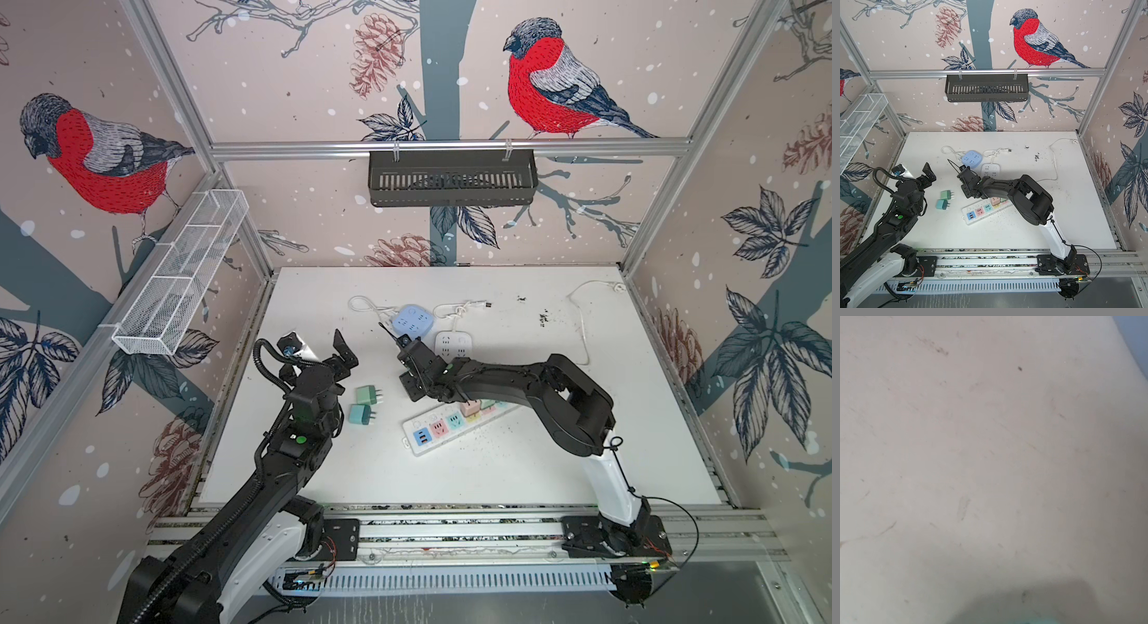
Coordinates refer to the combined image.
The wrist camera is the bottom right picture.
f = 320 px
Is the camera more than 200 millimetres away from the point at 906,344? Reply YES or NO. NO.
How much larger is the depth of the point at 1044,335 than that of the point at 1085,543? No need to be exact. Approximately 21 millimetres.
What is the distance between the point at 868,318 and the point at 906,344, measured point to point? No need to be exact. I get 18 millimetres.
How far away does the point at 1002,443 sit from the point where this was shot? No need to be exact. Approximately 114 millimetres.
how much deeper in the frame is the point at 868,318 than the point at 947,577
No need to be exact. by 25 millimetres
